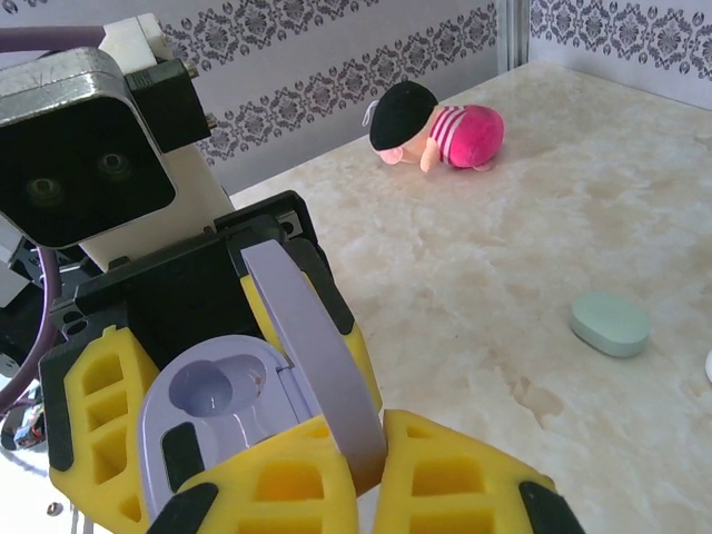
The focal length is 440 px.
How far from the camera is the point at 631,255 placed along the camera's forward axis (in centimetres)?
41.4

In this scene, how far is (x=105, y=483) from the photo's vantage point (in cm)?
10.2

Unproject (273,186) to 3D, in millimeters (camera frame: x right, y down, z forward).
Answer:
(-130, -133, 682)

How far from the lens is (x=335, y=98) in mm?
726

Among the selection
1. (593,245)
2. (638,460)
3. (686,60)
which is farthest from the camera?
(686,60)

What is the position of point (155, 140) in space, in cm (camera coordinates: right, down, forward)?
(-5.8, -3.8, 12.5)

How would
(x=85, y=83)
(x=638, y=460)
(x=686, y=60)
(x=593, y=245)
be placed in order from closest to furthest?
(x=85, y=83) → (x=638, y=460) → (x=593, y=245) → (x=686, y=60)

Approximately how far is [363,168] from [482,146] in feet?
0.597

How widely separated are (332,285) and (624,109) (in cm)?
63.2

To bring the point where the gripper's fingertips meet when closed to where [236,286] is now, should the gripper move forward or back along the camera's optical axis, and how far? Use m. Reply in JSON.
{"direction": "forward", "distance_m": 0.064}

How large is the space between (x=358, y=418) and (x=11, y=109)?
0.330 feet

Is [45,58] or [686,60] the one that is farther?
[686,60]

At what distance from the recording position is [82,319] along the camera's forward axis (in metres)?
0.136

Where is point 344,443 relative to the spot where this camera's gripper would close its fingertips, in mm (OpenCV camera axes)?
(-3, -6, -20)

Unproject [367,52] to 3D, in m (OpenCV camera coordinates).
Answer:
(0.018, -0.354, 0.705)

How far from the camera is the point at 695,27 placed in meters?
0.518

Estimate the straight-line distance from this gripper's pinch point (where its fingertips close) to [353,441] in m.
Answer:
0.021

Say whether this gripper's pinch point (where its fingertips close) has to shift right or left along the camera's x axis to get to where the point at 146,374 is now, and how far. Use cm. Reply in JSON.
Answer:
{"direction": "left", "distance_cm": 5.9}

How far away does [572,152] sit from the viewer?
0.552 meters

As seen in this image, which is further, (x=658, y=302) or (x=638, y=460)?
(x=658, y=302)

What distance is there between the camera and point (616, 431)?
0.308m

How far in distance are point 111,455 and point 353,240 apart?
0.438 meters

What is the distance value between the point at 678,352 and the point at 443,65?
61.5 cm

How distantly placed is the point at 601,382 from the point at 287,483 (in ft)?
1.101

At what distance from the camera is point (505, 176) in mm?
551

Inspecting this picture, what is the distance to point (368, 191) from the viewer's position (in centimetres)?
60.3

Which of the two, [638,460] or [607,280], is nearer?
[638,460]
